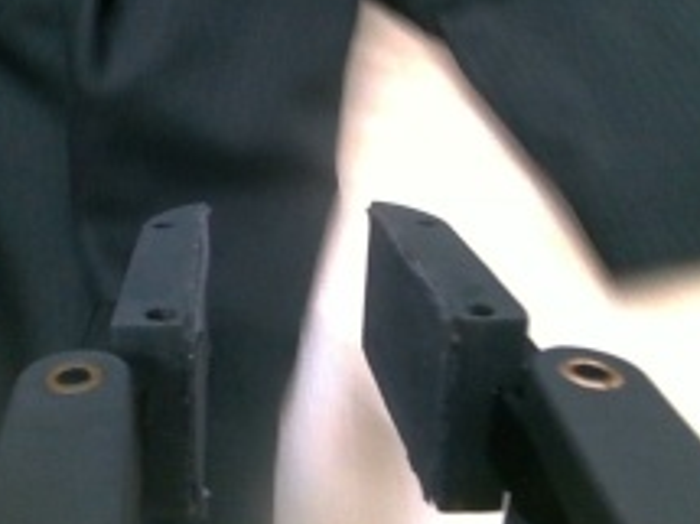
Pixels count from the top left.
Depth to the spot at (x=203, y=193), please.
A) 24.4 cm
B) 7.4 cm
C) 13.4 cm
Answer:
C
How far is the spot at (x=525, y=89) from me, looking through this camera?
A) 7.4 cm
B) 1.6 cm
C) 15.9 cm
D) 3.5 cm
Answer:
C
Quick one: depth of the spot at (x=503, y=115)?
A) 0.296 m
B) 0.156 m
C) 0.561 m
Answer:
B
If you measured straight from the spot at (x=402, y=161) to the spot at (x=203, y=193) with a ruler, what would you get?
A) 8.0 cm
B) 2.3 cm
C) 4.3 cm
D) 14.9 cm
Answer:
C
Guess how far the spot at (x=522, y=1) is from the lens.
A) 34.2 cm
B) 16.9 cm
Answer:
B
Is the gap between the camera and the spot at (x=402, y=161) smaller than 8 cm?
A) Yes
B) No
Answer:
B
